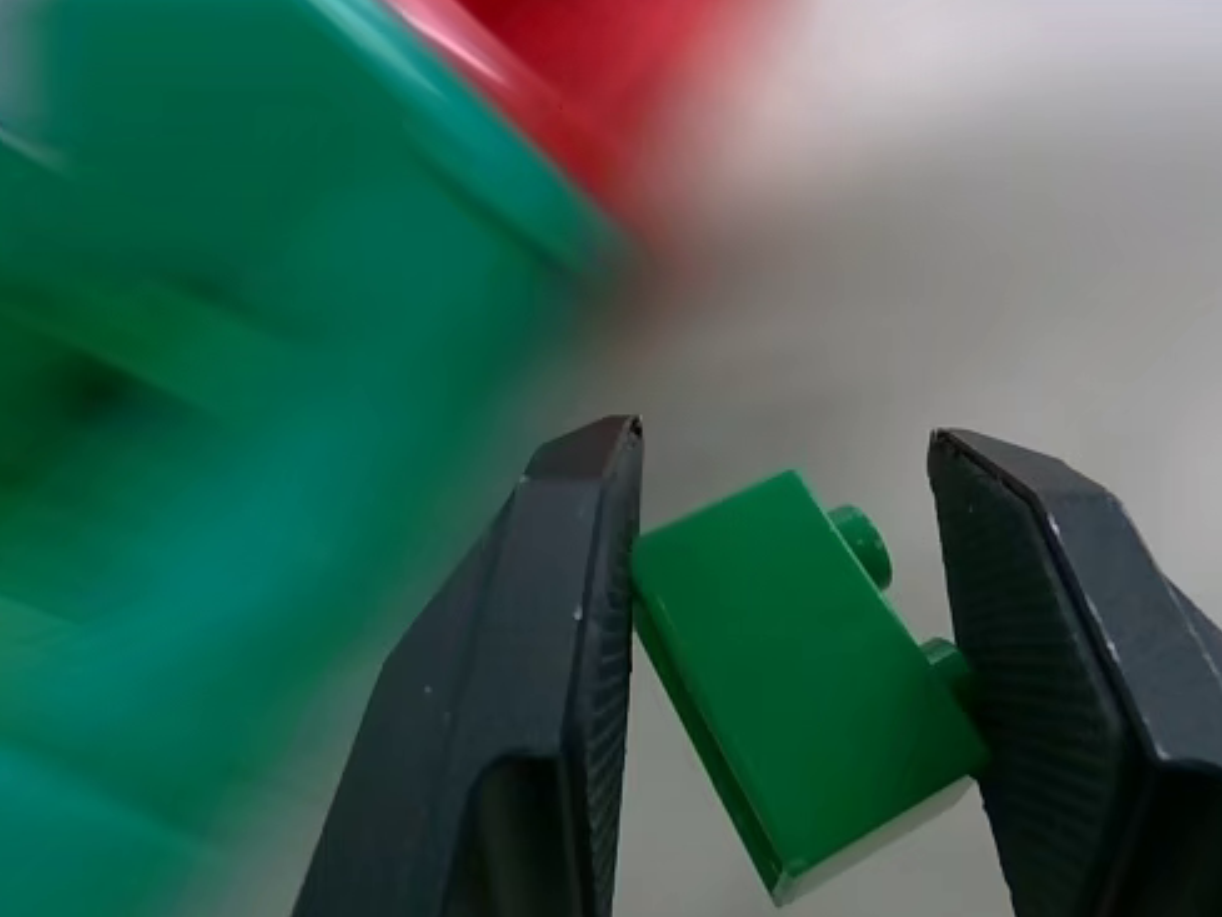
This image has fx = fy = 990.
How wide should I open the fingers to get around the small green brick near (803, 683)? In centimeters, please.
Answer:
Around 2.2 cm
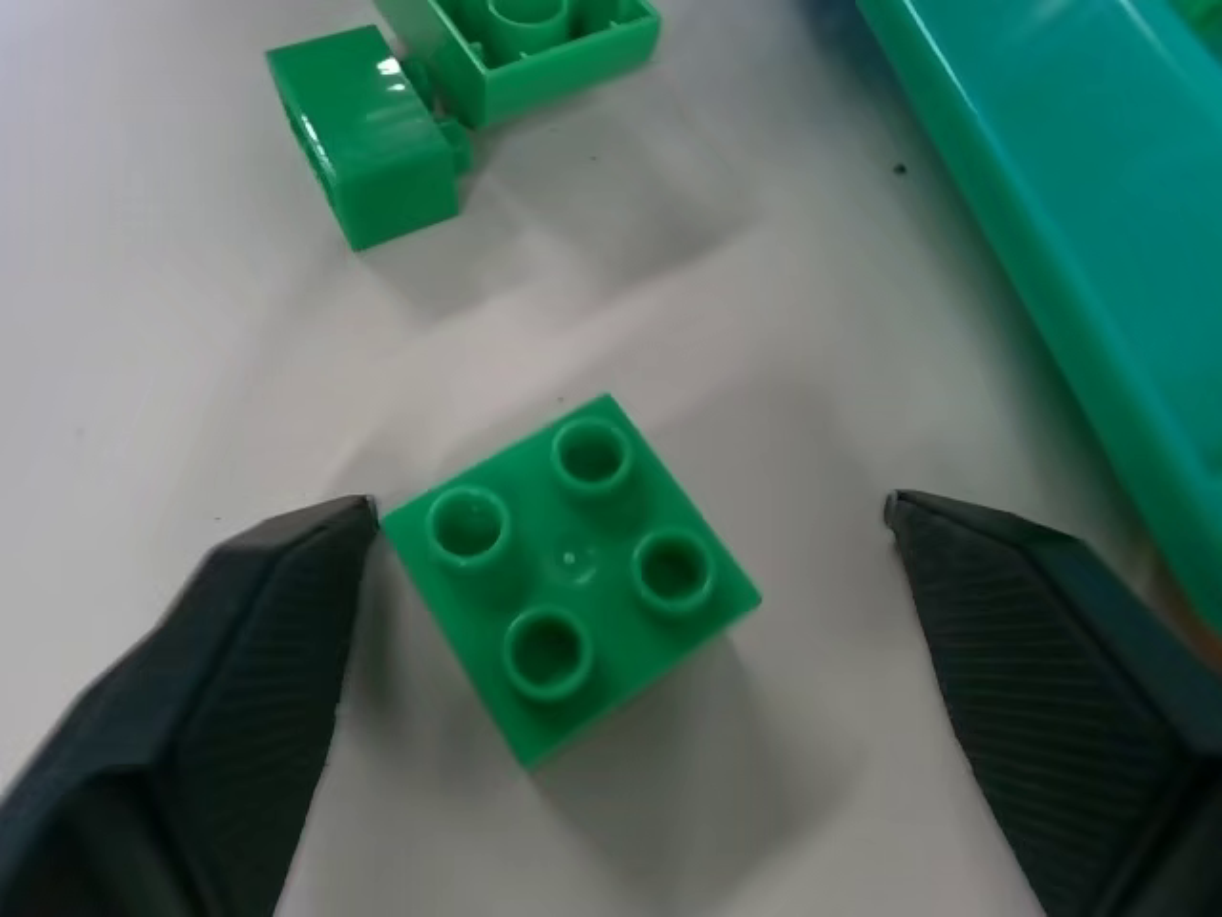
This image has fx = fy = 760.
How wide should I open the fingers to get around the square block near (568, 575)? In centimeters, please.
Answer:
Around 3.1 cm
